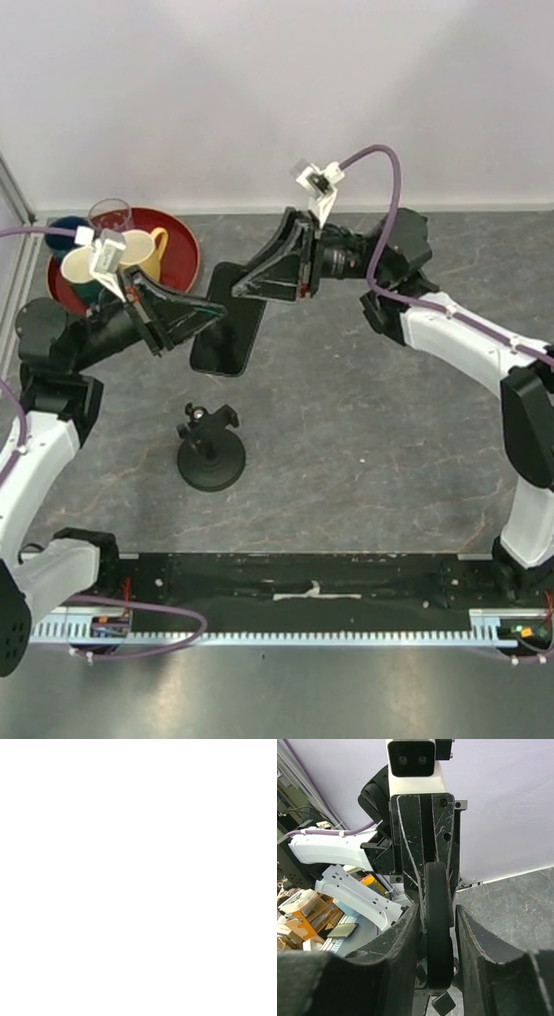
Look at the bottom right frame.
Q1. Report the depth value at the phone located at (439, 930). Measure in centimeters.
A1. The z-distance from the camera to the phone located at (439, 930) is 11.6cm.

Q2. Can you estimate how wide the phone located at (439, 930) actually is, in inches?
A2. The true width of the phone located at (439, 930) is 0.5in.

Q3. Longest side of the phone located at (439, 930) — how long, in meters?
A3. Based on the photo, the length of the phone located at (439, 930) is estimated at 0.070m.

